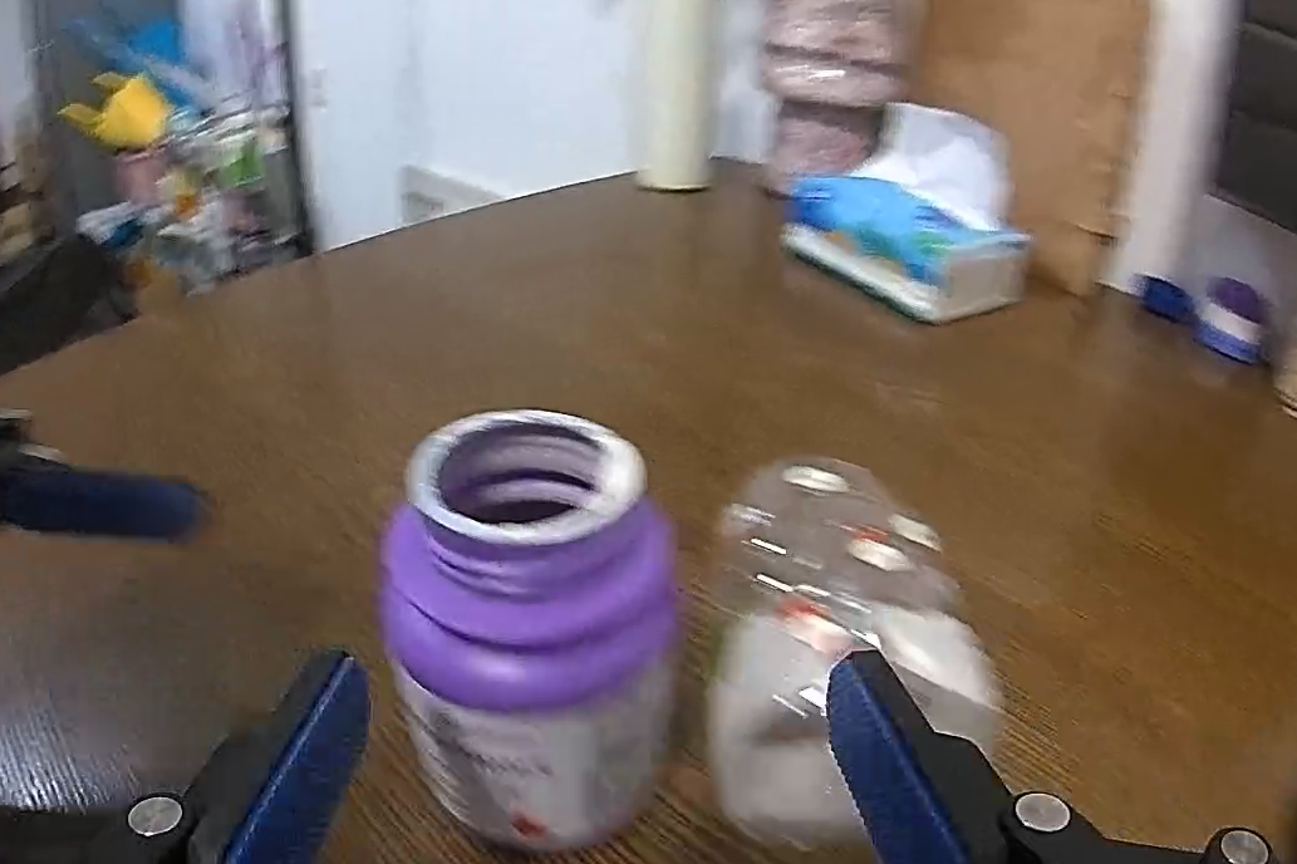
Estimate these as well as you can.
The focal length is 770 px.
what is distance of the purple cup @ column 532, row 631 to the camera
The depth is 13.4 cm.
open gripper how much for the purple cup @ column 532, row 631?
That'd be about 5.9 cm.
